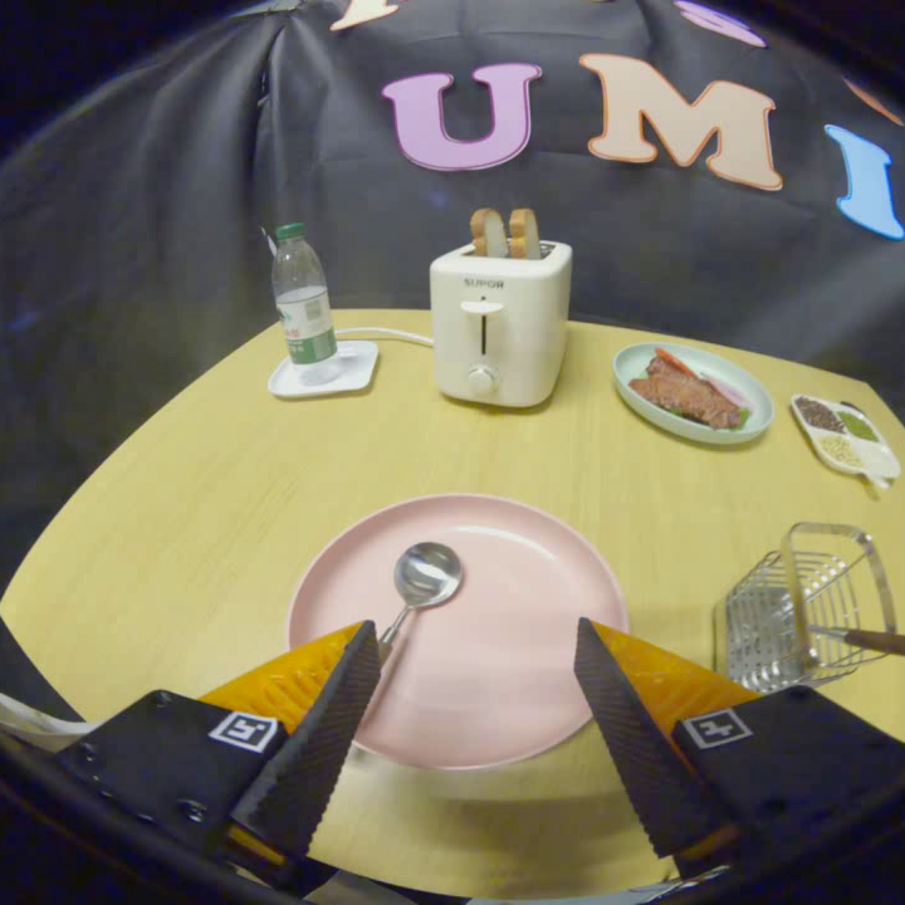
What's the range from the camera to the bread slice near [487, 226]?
37.5 centimeters
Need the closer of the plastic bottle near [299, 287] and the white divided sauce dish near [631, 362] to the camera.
The plastic bottle
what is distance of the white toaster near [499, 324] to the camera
36.2 centimeters
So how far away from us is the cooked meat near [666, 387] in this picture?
41.6 centimeters
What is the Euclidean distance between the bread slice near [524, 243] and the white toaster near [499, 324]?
12.3 centimeters
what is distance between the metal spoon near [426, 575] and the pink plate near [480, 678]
8.7 centimeters
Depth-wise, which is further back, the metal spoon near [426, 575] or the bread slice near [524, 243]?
The bread slice
